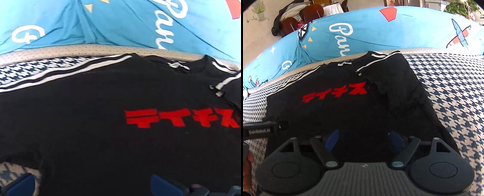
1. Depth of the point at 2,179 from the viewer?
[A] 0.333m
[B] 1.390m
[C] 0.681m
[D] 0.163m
D
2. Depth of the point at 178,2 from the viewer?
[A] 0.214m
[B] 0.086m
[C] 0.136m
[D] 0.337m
D
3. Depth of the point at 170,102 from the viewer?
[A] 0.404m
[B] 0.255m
B
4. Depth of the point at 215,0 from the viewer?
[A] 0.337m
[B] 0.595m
A
